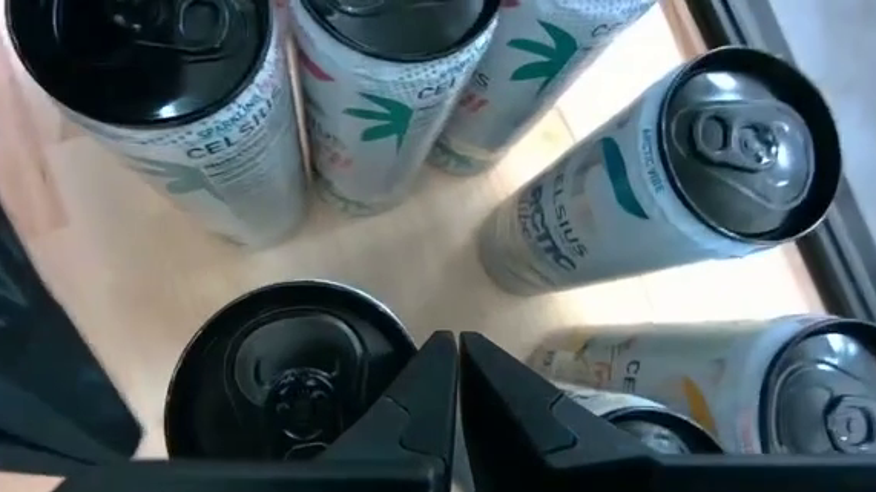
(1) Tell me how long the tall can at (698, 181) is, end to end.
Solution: 153 millimetres
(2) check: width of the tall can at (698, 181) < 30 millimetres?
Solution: no
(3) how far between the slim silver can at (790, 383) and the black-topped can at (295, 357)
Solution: 122 millimetres
